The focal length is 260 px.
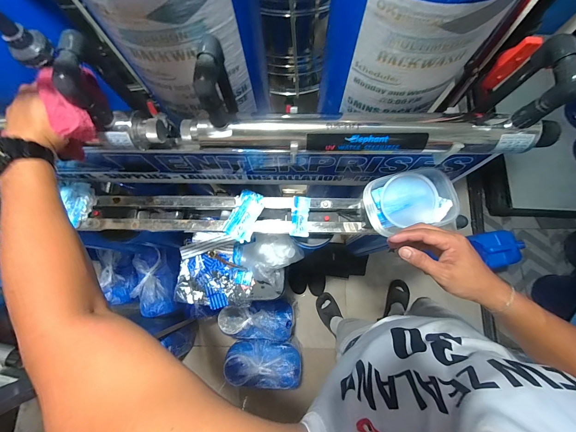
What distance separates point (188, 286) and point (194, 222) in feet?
0.959

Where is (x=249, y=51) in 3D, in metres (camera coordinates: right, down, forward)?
(-0.067, -0.287, 0.460)

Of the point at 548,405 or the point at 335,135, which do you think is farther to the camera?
the point at 335,135

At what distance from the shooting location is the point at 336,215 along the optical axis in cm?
63.5

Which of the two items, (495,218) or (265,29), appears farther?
(495,218)

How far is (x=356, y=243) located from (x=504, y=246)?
0.664 m

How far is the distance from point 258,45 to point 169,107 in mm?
210

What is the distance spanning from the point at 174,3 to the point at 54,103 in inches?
7.90

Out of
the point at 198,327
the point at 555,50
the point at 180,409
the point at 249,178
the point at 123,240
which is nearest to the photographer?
the point at 180,409

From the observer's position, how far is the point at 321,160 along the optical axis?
521 millimetres

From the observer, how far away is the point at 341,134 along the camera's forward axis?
406 millimetres

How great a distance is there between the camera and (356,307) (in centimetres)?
150.6

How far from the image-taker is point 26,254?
0.933ft

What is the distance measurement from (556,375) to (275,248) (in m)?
0.548

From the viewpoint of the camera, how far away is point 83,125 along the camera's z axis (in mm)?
349

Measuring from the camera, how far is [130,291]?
3.945 feet

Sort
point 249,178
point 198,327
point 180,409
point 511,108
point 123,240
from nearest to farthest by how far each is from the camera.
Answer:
point 180,409 → point 511,108 → point 249,178 → point 123,240 → point 198,327

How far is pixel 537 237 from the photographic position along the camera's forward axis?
156.1 cm

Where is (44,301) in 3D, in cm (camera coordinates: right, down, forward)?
(-24.6, 8.6, 26.5)

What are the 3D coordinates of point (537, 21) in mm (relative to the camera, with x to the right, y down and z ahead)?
(409, -318, 430)

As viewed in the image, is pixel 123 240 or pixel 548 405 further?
pixel 123 240

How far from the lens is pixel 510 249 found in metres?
1.181

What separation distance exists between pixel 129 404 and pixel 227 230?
0.397 m
